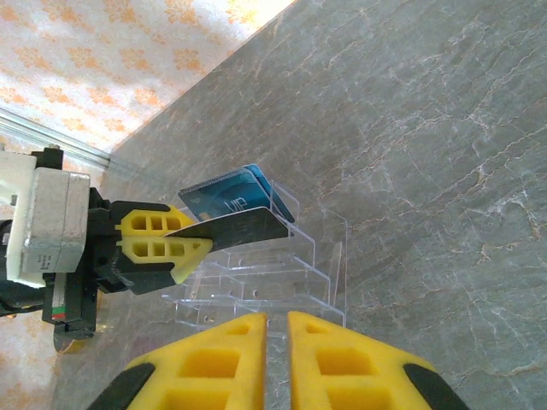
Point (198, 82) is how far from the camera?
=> Along the camera's viewing axis, point (198, 82) is 0.608 metres out.
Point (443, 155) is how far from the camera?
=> Along the camera's viewing axis, point (443, 155) is 0.257 metres out.
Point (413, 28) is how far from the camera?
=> Along the camera's viewing axis, point (413, 28) is 0.316 metres out.
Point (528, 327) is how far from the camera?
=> Along the camera's viewing axis, point (528, 327) is 0.190 metres out.
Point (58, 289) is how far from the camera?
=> Along the camera's viewing axis, point (58, 289) is 0.192 metres out.
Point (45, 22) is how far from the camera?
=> Along the camera's viewing axis, point (45, 22) is 0.530 metres out.
